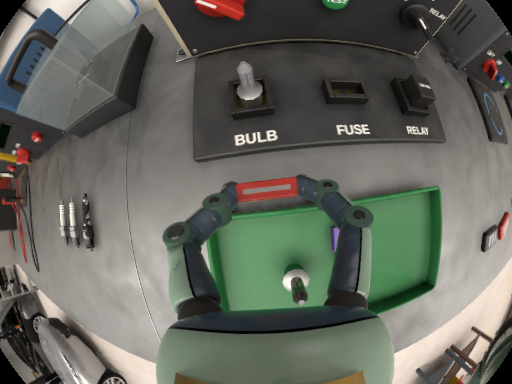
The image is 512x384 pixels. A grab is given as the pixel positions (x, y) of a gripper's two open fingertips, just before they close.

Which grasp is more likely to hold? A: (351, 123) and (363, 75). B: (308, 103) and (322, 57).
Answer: A

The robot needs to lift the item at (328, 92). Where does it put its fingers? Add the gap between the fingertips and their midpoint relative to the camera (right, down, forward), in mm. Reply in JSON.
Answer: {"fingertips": [[337, 75], [350, 114]], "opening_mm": 46, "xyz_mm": [84, -94, 142]}

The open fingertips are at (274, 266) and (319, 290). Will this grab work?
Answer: Yes

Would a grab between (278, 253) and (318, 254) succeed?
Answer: No

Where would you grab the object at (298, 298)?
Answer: [[276, 286], [315, 275]]

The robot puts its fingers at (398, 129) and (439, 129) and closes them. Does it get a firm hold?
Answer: No

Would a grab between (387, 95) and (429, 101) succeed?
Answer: Yes

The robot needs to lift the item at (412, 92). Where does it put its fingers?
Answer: [[404, 75], [424, 124]]

